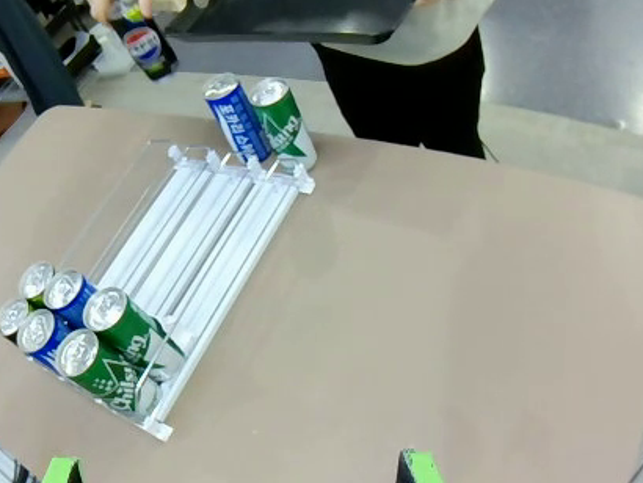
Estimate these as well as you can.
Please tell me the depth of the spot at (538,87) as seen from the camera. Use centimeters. Approximately 201.6 centimeters.
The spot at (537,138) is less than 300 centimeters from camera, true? yes
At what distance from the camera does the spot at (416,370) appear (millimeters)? Looks like 567 millimeters.
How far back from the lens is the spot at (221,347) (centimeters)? It's roughly 64.6 centimeters from the lens.
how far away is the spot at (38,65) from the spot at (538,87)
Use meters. I get 2.124 meters.
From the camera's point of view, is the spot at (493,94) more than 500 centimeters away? no
